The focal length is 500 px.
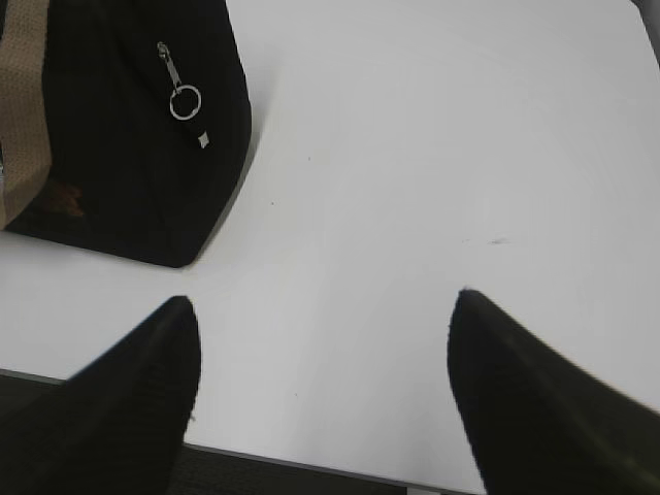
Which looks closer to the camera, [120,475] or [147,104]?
[120,475]

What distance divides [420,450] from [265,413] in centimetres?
9.8

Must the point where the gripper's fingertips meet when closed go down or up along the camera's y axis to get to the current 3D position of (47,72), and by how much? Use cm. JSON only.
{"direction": "up", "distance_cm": 10.5}

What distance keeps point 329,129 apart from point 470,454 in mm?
287

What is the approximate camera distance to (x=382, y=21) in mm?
551

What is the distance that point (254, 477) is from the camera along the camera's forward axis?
303 mm

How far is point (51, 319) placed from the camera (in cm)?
35.1

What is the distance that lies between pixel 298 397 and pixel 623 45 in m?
0.50

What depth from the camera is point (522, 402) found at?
0.08m

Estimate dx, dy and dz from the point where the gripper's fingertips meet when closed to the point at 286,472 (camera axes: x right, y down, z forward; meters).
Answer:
(-0.026, 0.121, 0.184)

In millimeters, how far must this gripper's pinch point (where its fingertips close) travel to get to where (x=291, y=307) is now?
244

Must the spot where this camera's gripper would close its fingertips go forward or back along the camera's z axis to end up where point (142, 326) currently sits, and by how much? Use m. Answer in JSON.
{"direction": "back", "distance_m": 0.020}

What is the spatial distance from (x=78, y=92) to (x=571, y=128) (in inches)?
16.12

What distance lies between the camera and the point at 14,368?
0.33 m

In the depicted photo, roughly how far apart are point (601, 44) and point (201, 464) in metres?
0.55

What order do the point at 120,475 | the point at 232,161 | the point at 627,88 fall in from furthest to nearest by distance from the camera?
the point at 627,88 → the point at 232,161 → the point at 120,475

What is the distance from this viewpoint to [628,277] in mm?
386

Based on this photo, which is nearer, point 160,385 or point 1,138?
point 160,385

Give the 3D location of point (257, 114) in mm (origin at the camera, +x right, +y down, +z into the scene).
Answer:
(-69, -105, 468)

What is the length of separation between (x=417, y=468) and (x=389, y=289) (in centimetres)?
12.0

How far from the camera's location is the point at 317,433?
31.6cm

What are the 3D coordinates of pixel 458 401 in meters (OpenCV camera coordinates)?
(0.029, 0.040, 0.117)

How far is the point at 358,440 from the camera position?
12.37 inches

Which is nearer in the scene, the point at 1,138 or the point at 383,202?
the point at 1,138

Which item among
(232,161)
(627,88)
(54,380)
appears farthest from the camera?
(627,88)

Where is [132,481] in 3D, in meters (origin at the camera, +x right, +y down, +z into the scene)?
(-0.032, 0.041, 0.083)

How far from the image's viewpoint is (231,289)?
368 mm
